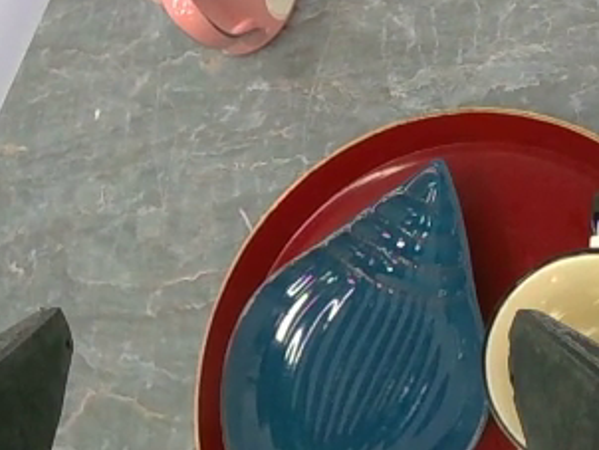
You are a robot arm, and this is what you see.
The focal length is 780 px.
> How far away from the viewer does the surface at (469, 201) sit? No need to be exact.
approx. 0.44 meters
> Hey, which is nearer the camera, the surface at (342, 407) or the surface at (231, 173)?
the surface at (342, 407)
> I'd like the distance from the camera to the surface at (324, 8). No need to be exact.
approx. 0.56 meters
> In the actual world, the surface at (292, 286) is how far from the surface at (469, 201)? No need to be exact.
approx. 0.11 meters
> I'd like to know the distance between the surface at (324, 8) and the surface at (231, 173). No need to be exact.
approx. 0.14 meters
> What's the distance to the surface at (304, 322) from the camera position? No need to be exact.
approx. 0.44 meters
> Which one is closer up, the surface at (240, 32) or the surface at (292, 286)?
the surface at (292, 286)
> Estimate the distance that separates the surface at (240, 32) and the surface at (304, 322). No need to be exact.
approx. 0.21 meters
